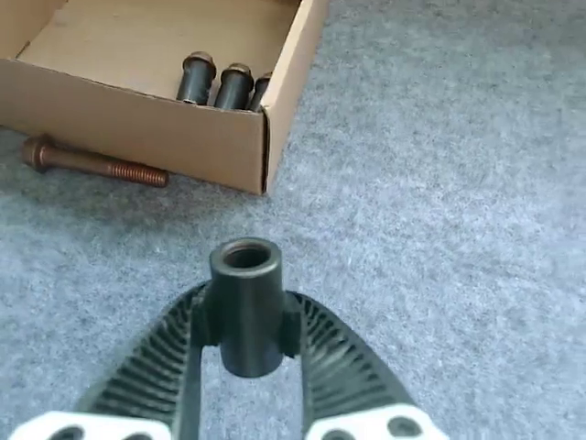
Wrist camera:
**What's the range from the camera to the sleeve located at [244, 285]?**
roughly 103 millimetres

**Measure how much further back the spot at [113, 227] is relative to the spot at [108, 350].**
roughly 31 millimetres

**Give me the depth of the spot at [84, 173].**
roughly 234 millimetres

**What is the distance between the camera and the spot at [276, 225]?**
roughly 226 millimetres

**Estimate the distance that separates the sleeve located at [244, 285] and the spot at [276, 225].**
roughly 123 millimetres

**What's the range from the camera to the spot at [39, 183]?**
roughly 230 millimetres

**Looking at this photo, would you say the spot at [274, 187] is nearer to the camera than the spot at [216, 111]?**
no

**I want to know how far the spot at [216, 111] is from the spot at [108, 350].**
roughly 118 millimetres

